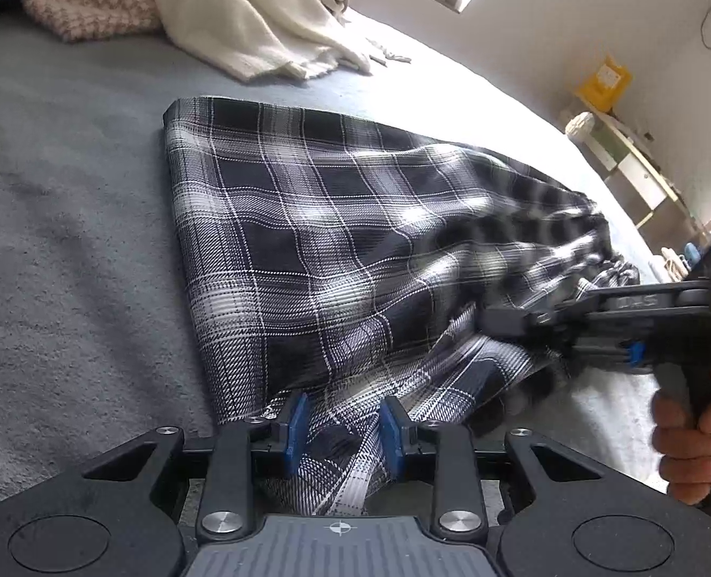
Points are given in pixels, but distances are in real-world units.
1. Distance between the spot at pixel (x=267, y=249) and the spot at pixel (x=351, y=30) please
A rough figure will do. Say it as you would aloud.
five hundred forty-one millimetres
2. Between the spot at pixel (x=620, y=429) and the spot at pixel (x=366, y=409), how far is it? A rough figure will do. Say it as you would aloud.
two hundred fifty millimetres
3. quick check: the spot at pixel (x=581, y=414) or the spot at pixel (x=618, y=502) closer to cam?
the spot at pixel (x=618, y=502)
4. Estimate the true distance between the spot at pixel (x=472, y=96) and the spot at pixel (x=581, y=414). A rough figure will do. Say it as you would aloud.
six hundred forty-seven millimetres
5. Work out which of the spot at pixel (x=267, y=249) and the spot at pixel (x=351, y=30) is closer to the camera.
the spot at pixel (x=267, y=249)
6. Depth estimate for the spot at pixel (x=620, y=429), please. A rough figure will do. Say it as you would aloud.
two hundred sixty-four millimetres
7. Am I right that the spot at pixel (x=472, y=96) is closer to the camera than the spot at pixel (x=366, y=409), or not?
no
